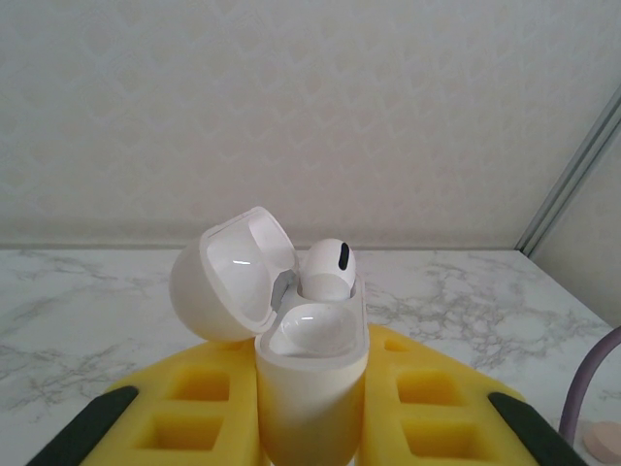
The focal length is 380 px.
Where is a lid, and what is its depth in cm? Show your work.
Position in the image: (231, 276)
Endpoints: (209, 229), (261, 332)
Size in pixels = sqrt((261 - 209)**2 + (332 - 229)**2) = 115 px
True size ~ 2.1 cm
Depth = focal length * true size / size in pixels = 380 * 2.1 / 115 = 6.9 cm
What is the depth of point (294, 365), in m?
0.06
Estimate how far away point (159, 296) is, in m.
0.47
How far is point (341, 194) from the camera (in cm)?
64.1
